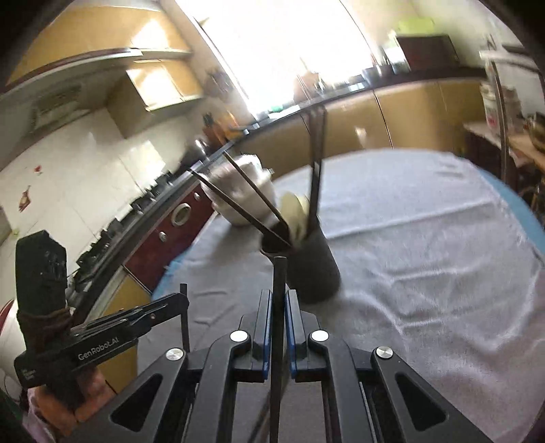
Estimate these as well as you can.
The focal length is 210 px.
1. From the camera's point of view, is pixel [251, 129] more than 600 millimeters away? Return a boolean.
True
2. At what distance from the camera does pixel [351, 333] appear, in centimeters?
About 21.8 centimeters from the camera.
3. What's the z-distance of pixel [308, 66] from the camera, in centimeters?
That's 120.6 centimeters.
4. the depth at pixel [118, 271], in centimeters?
Maybe 45.9 centimeters.
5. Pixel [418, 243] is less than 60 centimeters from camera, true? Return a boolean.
True
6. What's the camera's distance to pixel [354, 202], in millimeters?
Approximately 406 millimeters.
